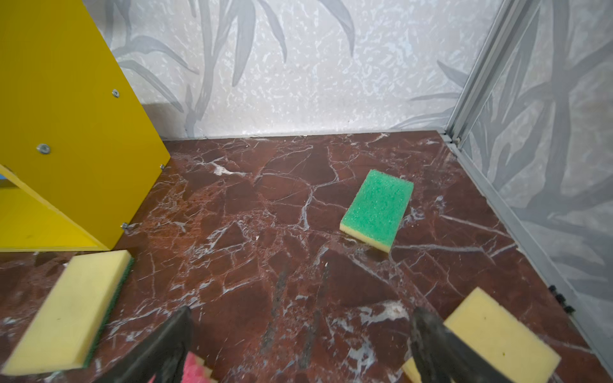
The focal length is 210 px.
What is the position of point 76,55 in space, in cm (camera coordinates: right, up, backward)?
(-27.3, 15.9, -26.5)

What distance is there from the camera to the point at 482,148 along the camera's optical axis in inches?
16.69

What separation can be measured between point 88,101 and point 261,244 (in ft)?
0.930

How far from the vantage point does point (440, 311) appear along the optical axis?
233 millimetres

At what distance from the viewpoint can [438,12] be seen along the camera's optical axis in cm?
35.5

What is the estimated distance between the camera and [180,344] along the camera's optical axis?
83 mm

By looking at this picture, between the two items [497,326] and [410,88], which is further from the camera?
[410,88]

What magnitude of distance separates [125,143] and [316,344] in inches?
14.85

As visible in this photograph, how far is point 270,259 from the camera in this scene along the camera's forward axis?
28.5 cm

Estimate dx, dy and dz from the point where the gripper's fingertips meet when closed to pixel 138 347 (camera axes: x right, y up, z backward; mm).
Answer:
(-52, 3, 24)

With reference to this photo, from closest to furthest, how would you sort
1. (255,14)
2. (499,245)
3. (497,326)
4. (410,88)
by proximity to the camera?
(497,326) → (499,245) → (255,14) → (410,88)

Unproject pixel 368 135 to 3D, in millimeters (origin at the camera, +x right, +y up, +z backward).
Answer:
(145, 112, -449)

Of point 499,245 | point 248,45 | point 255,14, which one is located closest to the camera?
point 499,245

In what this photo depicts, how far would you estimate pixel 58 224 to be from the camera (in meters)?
0.331

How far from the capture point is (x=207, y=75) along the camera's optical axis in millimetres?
433

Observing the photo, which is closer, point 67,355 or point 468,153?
point 67,355

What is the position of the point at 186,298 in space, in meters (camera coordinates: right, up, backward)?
(-0.134, -0.119, -0.259)

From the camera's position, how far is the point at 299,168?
1.308 ft

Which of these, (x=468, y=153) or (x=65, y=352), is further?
(x=468, y=153)

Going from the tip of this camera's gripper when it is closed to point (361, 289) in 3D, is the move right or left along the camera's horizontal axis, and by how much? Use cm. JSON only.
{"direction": "right", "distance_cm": 7.6}

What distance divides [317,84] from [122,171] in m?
0.370

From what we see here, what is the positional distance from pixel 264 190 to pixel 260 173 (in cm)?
4.4

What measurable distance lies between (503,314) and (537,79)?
13.07 inches

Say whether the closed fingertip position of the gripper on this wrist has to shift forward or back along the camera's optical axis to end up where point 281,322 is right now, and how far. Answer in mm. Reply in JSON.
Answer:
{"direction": "forward", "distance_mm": 141}

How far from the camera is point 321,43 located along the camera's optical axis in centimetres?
39.1

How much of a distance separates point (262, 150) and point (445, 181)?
0.333 meters

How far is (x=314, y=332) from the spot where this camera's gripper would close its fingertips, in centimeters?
16.0
